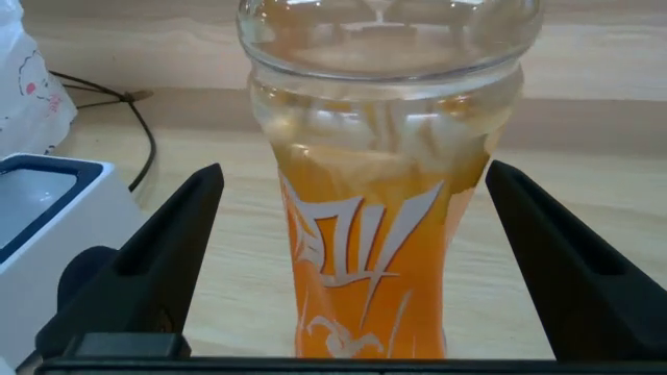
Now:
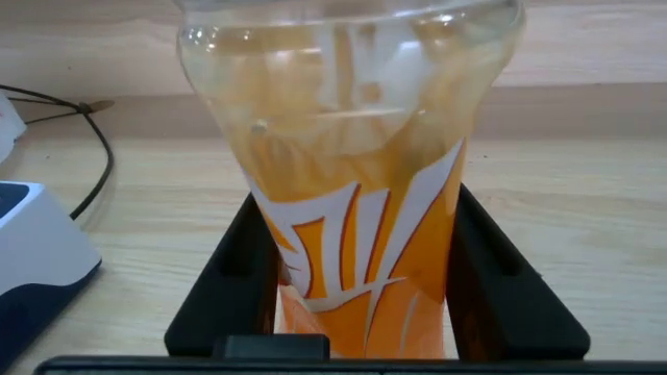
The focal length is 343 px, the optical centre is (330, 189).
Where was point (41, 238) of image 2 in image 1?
[110, 210]
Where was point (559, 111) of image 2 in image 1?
[570, 125]
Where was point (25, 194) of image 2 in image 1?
[100, 171]
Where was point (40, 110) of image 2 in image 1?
[87, 97]
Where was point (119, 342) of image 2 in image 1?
hidden
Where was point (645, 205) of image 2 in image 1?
[640, 217]
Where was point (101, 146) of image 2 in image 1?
[144, 133]
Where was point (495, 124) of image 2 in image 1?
[508, 133]
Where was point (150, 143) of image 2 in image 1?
[188, 133]
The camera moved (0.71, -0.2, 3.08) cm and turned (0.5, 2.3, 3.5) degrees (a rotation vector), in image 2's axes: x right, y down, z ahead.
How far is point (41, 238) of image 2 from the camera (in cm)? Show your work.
In image 1: (110, 210)
Lens distortion: small
Corrected for the turn = (110, 210) rotated by (-0.5, -2.3, -3.5) degrees = (92, 228)
Disparity in x = 92 - 41 = 51 px
Pixels from centre = 92 - 330 = -238 px
Depth = (focal length * move right - pixels from centre * move ahead) / disparity = (343 * 0.71 - (-238) * 3.08) / 51 = (243.53 - (-733.04)) / 51 = 976.57 / 51 = 19.1 cm
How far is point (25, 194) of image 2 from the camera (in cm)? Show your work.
In image 1: (100, 171)
Lens distortion: small
Corrected for the turn = (100, 171) rotated by (-0.5, -2.3, -3.5) degrees = (79, 188)
Disparity in x = 79 - 25 = 54 px
Pixels from centre = 79 - 330 = -251 px
Depth = (focal length * move right - pixels from centre * move ahead) / disparity = (343 * 0.71 - (-251) * 3.08) / 54 = (243.53 - (-773.08)) / 54 = 1016.61 / 54 = 18.8 cm
